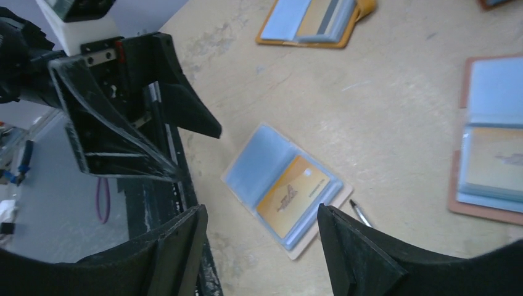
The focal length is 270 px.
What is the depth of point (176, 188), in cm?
42.8
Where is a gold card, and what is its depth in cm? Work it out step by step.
Pixel: (302, 182)
Endpoints: (268, 223), (315, 166)
Size in pixels = √((315 - 268)² + (223 - 166)²) = 74 px
Real size ≈ 8.6 cm
Depth = focal length · real size / size in pixels = 270 · 8.6 / 74 = 31.4 cm
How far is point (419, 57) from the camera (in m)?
0.302
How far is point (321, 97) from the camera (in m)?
0.351
